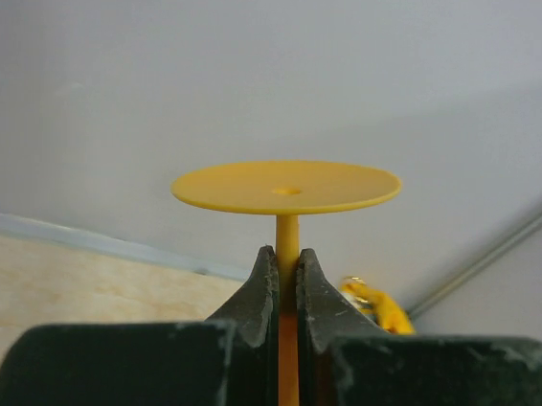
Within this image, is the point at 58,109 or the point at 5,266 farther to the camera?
the point at 5,266

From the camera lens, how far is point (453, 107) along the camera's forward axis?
595mm

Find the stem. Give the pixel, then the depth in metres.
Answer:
(286, 253), 0.129 metres

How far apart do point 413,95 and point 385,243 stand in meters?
0.367

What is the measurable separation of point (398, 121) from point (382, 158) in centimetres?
7.4

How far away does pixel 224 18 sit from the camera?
439mm

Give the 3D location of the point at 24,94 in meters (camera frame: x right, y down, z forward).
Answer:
(-0.293, -0.129, 0.458)

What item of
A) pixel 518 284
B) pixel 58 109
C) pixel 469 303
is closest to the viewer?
pixel 58 109

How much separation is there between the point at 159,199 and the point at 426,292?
78.6cm

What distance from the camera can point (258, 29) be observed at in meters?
0.454

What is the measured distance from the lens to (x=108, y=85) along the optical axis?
47.0 centimetres

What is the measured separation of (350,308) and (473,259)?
995mm

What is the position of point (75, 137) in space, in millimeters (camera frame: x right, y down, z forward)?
(-260, -87, 508)

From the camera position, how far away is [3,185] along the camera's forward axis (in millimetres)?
536

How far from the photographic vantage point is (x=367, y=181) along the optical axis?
12.5cm

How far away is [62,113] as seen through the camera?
1.583 feet

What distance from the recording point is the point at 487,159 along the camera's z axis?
0.700m

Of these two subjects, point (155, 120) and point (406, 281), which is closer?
point (155, 120)
